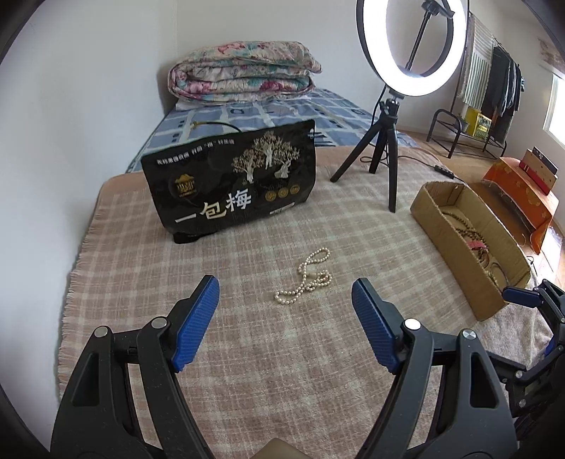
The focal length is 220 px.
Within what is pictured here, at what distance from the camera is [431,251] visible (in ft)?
0.996

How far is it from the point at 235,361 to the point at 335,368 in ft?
0.347

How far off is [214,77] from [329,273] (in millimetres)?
984

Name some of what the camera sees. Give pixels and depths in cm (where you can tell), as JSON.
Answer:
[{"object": "white pearl necklace", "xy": [306, 277]}, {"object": "tripod", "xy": [392, 169], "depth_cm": 35.4}, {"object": "black printed bag", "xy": [233, 184], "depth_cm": 28.7}, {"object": "cardboard box", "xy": [459, 246], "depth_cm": 24.9}, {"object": "pink checked blanket", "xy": [247, 353], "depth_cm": 19.8}]

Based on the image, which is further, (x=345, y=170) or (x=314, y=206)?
(x=345, y=170)

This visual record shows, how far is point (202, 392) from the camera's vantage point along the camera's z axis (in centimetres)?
16.0

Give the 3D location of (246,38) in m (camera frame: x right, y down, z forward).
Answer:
(-0.244, -1.212, 1.037)

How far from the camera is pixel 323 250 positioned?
30.4 cm

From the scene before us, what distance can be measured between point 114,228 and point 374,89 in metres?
1.980

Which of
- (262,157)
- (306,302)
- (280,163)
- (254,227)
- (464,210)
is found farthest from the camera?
(464,210)

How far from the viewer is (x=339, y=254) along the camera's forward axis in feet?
0.984

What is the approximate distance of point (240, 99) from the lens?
92.6cm

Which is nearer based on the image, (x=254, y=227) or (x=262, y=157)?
(x=262, y=157)

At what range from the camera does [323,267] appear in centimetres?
28.4

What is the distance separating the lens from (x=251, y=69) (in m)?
0.838

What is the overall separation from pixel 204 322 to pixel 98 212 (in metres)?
0.419

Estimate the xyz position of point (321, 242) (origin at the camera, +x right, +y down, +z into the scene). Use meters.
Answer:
(0.057, 0.029, 0.315)

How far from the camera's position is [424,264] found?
287 mm
